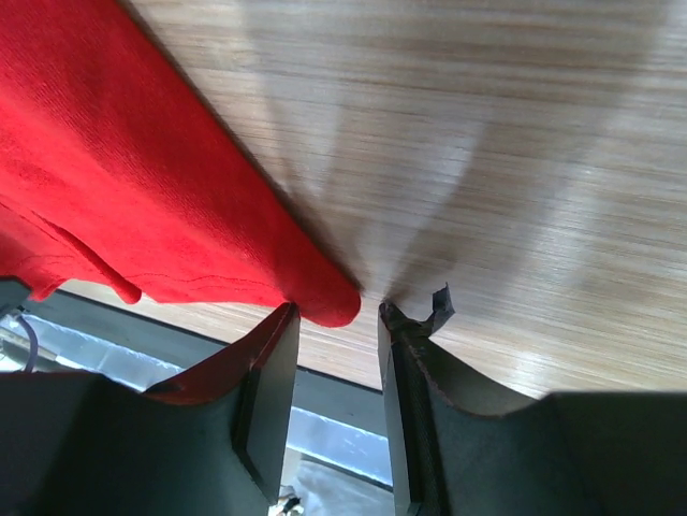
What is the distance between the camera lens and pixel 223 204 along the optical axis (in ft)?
0.346

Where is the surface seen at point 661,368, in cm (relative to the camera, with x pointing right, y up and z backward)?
(9.3, -3.2, -12.2)

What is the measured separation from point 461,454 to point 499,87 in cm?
5.5

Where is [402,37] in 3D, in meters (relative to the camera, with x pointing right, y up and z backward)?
(0.009, 0.035, -0.066)

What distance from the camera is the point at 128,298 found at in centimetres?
19.8

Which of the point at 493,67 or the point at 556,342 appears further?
the point at 556,342

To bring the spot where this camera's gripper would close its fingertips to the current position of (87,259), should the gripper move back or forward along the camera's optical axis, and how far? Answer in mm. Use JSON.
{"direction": "forward", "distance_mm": 35}

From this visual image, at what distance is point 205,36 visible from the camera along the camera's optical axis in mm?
78

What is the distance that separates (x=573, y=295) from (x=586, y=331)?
1.9 centimetres

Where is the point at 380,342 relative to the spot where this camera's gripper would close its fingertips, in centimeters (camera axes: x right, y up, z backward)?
(1.6, -1.3, -0.5)

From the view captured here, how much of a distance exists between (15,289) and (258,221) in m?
0.191

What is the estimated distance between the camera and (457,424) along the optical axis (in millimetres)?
49

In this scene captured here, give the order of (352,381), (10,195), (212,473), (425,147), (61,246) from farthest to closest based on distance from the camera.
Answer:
(352,381), (61,246), (10,195), (425,147), (212,473)

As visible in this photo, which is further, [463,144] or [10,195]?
[10,195]

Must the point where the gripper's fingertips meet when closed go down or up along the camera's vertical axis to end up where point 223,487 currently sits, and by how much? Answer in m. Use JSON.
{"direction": "down", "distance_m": 0.019}

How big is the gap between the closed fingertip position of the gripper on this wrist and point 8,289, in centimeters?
19.0

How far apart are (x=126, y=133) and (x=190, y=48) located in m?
0.023

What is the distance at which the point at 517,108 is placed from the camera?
0.227 feet

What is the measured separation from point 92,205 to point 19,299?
0.129 m

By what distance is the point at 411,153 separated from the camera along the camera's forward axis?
8.5 centimetres

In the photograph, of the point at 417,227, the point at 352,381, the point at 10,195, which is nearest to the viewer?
the point at 417,227

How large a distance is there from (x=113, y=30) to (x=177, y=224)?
0.047 m

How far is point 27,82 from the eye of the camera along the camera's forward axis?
0.264 feet

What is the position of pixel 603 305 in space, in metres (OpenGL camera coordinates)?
(0.066, -0.012, -0.107)

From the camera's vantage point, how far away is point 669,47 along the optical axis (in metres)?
0.055

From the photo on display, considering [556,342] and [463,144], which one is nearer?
[463,144]

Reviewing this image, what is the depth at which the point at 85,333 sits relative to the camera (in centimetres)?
41.5
